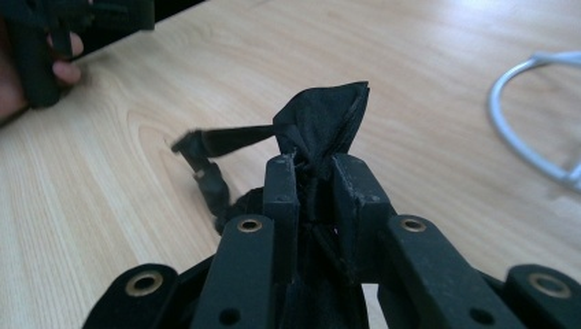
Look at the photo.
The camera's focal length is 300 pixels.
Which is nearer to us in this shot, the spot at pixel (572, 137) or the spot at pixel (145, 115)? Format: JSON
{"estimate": "spot at pixel (572, 137)"}
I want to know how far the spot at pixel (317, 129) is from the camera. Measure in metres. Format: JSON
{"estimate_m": 0.103}
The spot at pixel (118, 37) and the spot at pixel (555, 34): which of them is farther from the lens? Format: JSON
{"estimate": "spot at pixel (118, 37)"}
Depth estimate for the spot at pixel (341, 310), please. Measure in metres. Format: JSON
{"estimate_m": 0.080}
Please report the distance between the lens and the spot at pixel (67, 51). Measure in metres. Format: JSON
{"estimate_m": 0.235}
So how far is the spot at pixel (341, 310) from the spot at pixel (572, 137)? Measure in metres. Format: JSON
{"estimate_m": 0.186}
